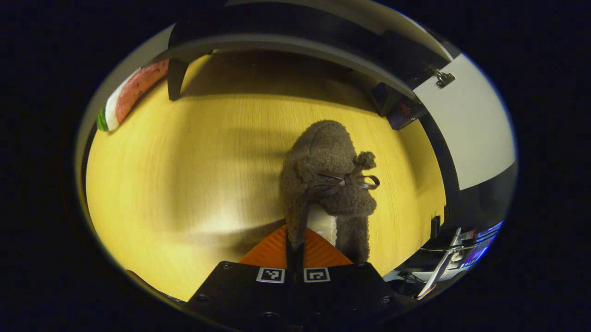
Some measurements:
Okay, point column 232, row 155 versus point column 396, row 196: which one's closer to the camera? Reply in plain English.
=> The closer one is point column 232, row 155.
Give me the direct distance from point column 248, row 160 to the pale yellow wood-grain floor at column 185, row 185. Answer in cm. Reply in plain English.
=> ~9.4 cm
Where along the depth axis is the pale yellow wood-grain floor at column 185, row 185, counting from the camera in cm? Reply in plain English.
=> It's about 15.0 cm away.
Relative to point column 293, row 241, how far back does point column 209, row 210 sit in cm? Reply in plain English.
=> The gap is 4.4 cm.
